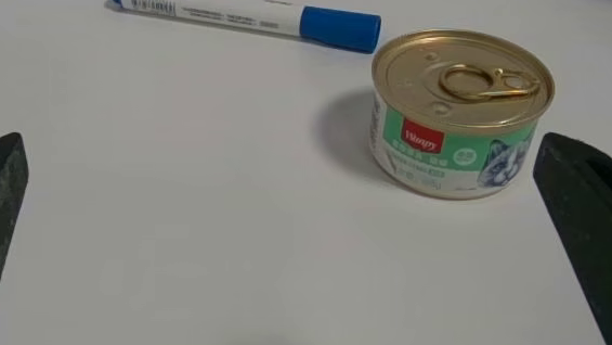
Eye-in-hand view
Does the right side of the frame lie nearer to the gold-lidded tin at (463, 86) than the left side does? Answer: Yes
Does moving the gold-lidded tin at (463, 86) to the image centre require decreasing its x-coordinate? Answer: Yes
